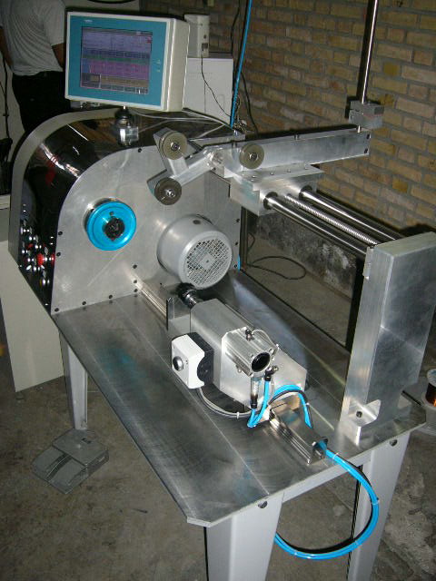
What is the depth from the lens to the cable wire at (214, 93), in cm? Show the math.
Edge pixels: (217, 55), (217, 118)
Actual size parallel to the image plane ~ 30.4 cm
Size in the image = 118 - 55 = 63 px
Focal length ~ 590 px
Distance = focal length * actual size / size in the image = 590 * 30.4 / 63 = 284.7 cm
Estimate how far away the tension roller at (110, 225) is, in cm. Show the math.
Edge pixels: (84, 225), (136, 225)
Actual size parallel to the image plane ~ 16.1 cm
Size in the image = 136 - 84 = 52 px
Distance = focal length * actual size / size in the image = 590 * 16.1 / 52 = 182.7 cm
